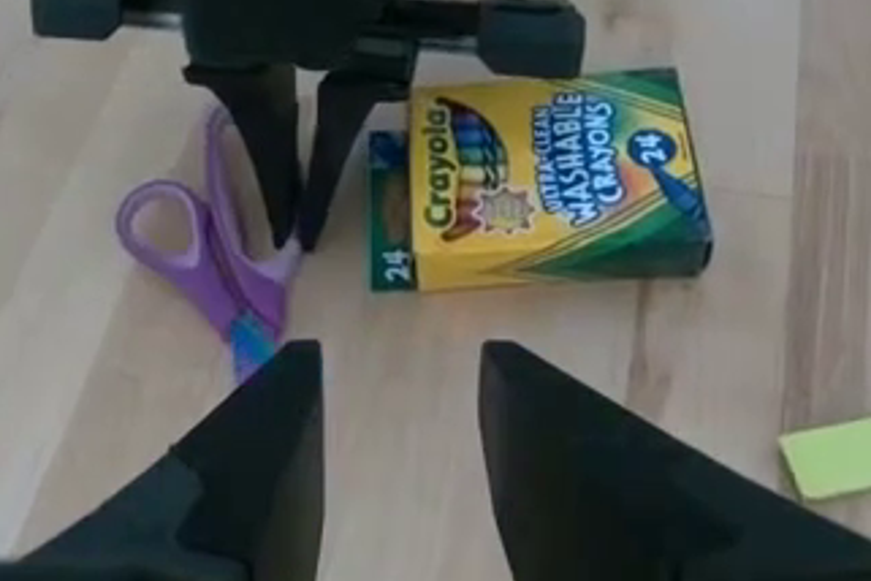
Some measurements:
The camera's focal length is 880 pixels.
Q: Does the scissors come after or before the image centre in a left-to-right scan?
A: before
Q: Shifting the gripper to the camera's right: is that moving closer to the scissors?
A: no
